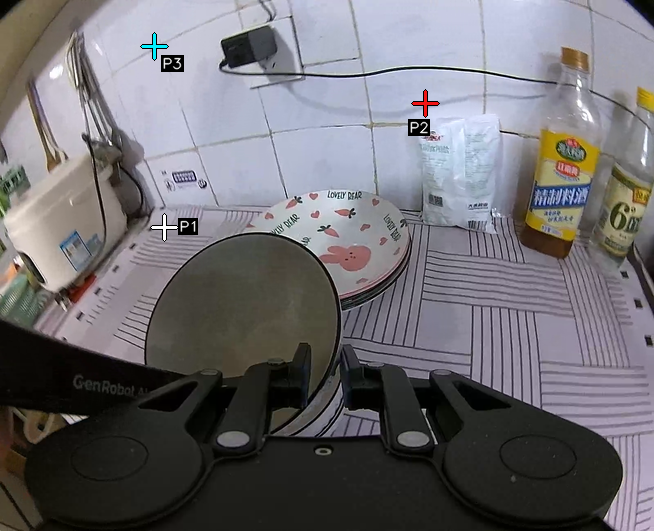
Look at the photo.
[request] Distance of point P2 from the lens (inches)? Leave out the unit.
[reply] 12.4
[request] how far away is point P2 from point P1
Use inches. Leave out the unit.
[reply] 19.1
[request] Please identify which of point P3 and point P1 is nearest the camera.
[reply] point P3
